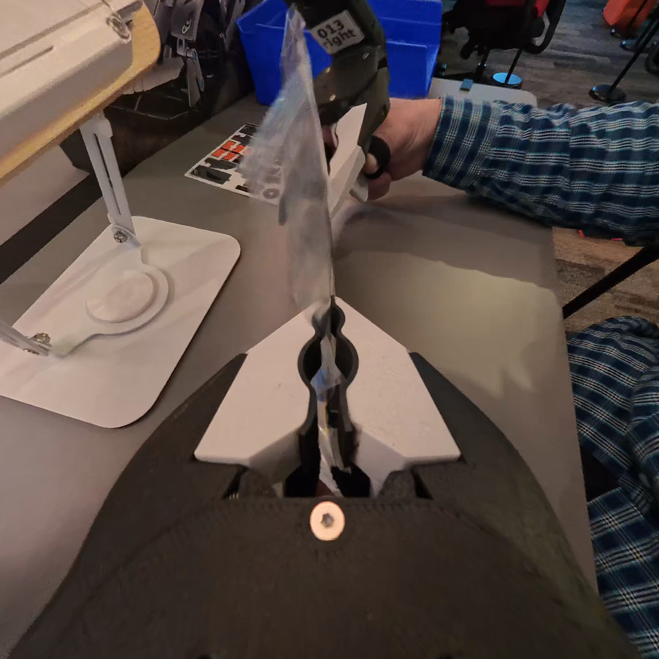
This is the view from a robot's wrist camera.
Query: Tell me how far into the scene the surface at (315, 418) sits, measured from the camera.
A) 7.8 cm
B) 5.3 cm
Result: A
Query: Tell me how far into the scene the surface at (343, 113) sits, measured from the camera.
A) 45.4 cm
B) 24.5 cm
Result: B
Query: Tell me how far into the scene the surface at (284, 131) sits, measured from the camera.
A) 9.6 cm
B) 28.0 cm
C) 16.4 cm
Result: A
